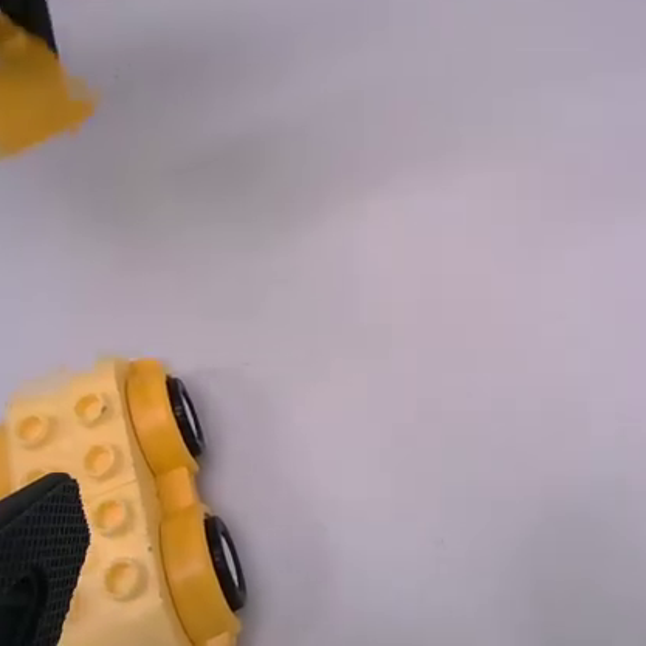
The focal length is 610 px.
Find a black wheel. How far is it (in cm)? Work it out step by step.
Pixel: (228, 567)
Edge pixels: (210, 515), (241, 608)
Size in pixels = sqrt((241 - 210)**2 + (608 - 515)**2) = 98 px
True size ~ 2.7 cm
Depth = focal length * true size / size in pixels = 610 * 2.7 / 98 = 16.8 cm
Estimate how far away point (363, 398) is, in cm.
21.5
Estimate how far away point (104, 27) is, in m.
0.332
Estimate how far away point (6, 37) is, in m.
0.188
